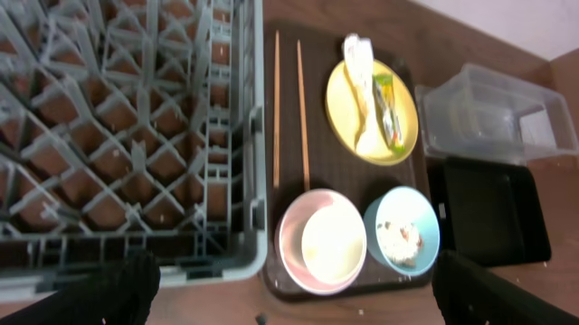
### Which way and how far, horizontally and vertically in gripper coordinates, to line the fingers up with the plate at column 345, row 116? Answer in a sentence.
Aligning the claw with the plate at column 345, row 116 in gripper coordinates takes 0.085 m to the right and 0.067 m down.

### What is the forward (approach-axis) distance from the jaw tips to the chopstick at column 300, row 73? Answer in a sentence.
To be level with the chopstick at column 300, row 73, the gripper must still advance 0.392 m.

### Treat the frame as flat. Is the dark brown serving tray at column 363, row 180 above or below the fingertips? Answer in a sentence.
The dark brown serving tray at column 363, row 180 appears above the fingertips in the frame.

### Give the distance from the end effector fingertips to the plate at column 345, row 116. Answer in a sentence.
The Euclidean distance from the gripper fingertips to the plate at column 345, row 116 is 0.398 m.

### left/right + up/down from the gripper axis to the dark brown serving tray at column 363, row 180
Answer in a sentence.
In the gripper's frame, pointing the fingers straight at the dark brown serving tray at column 363, row 180 calls for a shift of 0.111 m to the right and 0.152 m down.

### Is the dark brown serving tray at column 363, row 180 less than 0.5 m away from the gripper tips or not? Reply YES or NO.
YES

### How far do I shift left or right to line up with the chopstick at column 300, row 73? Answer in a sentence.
Lining my fingers up with the chopstick at column 300, row 73 takes a sideways move of 0.014 m to the right.

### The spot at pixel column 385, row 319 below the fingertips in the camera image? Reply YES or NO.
YES.

